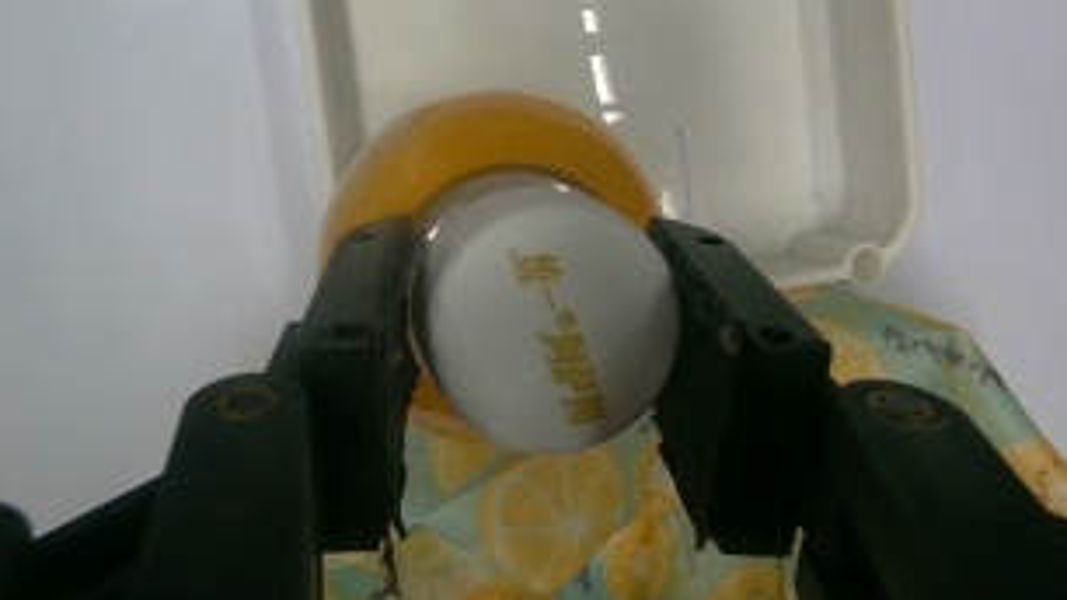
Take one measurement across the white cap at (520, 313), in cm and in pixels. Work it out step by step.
Real size ≈ 3.1 cm
Endpoints: (420, 313), (674, 313)
Apparent size = 674 − 420 = 254 px
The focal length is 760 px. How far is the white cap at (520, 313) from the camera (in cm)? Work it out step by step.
Depth = focal length × real size ÷ apparent size = 760 × 3.1 ÷ 254 = 9.3 cm
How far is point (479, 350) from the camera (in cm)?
9.0
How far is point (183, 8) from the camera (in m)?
0.26
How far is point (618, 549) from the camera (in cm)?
30.2
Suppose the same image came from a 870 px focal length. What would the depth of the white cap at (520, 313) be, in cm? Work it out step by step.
Depth = focal length × real size ÷ apparent size = 870 × 3.1 ÷ 254 = 10.6 cm
